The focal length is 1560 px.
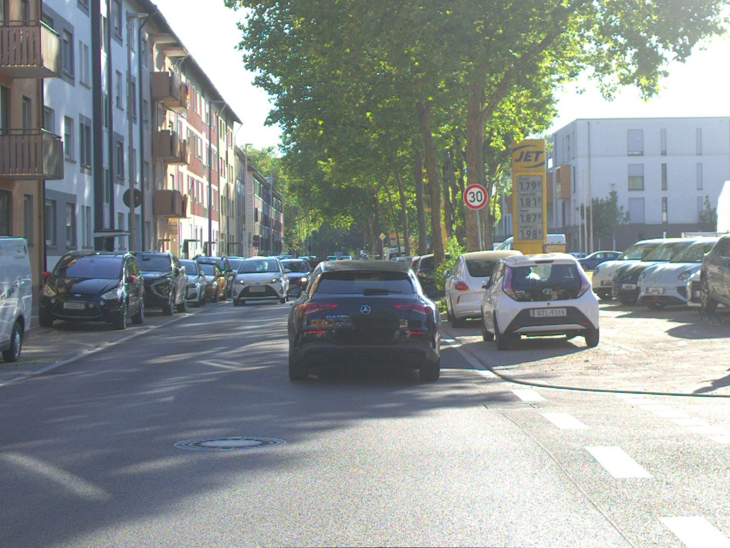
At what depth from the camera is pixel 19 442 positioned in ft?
40.9

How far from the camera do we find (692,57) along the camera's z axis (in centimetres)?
3325

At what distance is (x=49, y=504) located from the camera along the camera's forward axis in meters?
9.17

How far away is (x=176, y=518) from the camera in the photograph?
869cm

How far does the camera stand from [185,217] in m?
79.8

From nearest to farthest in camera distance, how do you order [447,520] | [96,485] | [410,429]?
[447,520] → [96,485] → [410,429]

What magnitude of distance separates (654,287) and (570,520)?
2659 centimetres

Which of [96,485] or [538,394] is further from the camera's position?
[538,394]

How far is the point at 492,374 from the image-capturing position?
20.4 m

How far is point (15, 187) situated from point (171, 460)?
31978mm

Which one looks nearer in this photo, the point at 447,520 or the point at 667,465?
the point at 447,520

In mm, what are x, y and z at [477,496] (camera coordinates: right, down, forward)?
(682, 1341, 9499)

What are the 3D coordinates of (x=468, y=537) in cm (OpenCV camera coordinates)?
(54, 137, 819)

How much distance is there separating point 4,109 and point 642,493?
33310 millimetres

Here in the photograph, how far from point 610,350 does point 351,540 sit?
15690 millimetres

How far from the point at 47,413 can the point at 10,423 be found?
96cm

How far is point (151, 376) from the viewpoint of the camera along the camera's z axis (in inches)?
780

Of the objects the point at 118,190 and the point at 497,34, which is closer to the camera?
the point at 497,34

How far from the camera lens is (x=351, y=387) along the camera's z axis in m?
17.5

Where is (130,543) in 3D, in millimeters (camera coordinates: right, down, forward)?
(-1182, 1349, 7912)

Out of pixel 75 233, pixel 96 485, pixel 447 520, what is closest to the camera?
pixel 447 520

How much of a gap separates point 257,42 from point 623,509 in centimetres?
4120

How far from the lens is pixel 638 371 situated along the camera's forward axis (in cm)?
1984
